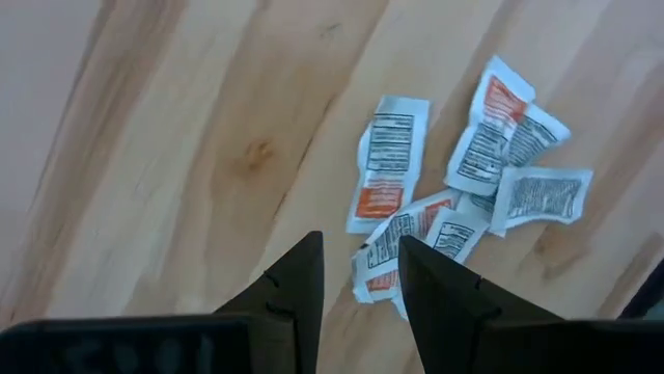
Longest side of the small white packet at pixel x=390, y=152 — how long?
It comes to about 58 millimeters.
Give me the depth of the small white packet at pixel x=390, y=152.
Somewhere near 149 millimeters.
